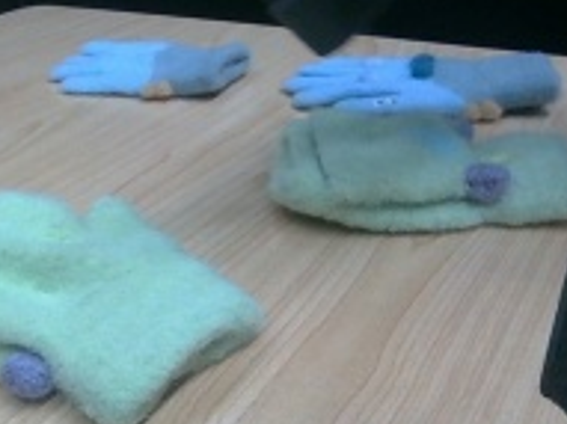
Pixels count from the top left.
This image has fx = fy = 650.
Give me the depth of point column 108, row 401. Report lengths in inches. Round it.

6 inches

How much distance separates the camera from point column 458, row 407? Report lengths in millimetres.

177 millimetres

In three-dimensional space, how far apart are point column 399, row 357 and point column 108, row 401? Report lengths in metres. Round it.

0.09 metres

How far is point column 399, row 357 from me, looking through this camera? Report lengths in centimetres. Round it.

19 centimetres

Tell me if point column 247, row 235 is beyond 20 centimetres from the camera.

yes

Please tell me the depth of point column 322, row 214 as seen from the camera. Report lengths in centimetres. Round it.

25 centimetres

